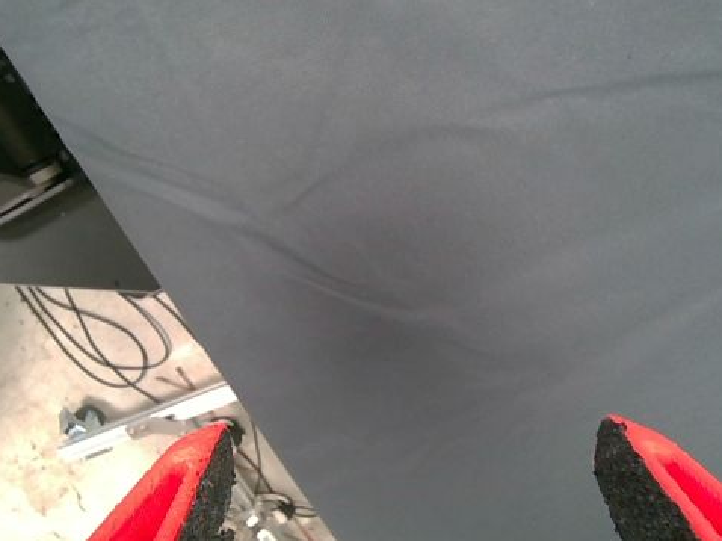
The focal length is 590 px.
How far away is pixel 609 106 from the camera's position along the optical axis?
0.25m

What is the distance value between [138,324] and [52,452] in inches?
20.72

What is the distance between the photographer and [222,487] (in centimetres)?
9.0

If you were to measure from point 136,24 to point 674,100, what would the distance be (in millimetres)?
231

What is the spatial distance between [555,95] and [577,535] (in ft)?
0.88

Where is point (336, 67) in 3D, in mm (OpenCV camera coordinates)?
(-11, -86, 253)

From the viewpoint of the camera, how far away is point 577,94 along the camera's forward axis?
25.2 cm

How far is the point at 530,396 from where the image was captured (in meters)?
0.32

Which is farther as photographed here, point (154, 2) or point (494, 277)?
point (494, 277)

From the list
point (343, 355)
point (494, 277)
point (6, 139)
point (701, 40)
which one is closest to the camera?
point (701, 40)

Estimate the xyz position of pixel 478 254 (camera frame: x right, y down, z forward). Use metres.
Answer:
(0.057, -0.007, 0.285)

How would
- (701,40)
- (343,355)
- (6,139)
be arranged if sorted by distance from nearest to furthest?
(701,40)
(343,355)
(6,139)

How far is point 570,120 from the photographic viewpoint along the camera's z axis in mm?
257

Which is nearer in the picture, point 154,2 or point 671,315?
point 154,2

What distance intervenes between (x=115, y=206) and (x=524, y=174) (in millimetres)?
194

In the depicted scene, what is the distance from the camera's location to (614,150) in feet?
0.85

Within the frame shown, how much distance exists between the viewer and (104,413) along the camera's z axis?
1.53 meters

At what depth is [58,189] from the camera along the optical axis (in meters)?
0.89

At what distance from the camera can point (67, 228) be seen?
92.3 cm

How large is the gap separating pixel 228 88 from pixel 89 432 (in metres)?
1.50

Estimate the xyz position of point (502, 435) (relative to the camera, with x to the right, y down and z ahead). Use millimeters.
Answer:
(81, 94, 328)

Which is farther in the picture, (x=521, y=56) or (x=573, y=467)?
(x=573, y=467)

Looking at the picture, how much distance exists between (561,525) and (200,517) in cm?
33.7
